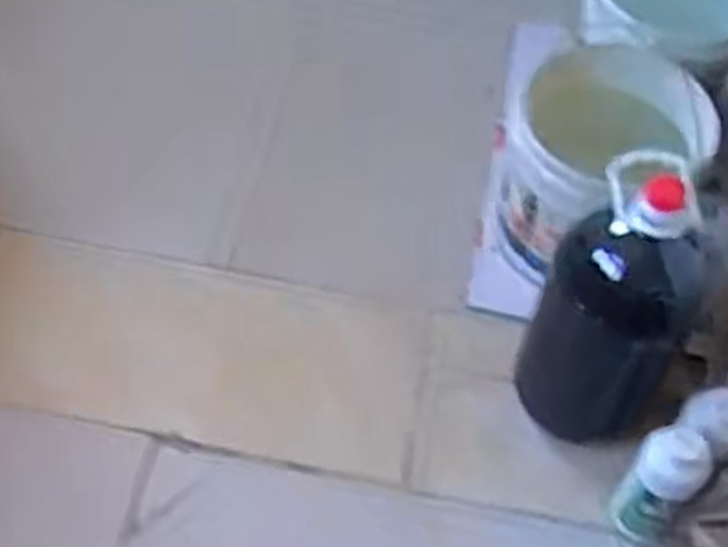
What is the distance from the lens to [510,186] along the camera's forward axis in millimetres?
1592

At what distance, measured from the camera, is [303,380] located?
4.897 feet

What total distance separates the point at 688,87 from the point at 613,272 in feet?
1.099

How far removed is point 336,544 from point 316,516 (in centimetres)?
4.5

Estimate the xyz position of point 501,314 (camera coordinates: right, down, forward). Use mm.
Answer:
(195, 59, 1567)

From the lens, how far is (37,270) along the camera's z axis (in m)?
1.563

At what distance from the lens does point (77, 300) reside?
1544 millimetres

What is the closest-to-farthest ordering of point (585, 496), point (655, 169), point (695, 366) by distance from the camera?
point (655, 169) → point (585, 496) → point (695, 366)

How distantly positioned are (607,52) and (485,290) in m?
0.381

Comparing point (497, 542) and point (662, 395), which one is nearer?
point (497, 542)

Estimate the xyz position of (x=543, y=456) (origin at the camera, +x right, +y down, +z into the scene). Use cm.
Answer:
(22.8, 23.1, 140.5)

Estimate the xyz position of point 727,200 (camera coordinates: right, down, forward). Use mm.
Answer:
(544, -109, 1670)

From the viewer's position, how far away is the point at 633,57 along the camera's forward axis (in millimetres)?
1493

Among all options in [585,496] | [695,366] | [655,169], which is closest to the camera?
[655,169]

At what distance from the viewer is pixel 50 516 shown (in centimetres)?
135.8

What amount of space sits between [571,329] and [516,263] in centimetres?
33.8

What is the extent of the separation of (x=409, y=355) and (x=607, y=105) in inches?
17.21

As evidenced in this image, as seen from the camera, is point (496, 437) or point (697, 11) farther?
point (697, 11)

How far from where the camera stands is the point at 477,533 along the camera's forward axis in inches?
52.54

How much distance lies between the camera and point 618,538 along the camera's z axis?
1308 mm

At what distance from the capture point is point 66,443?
1410 millimetres

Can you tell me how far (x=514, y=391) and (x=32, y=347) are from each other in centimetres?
65.9
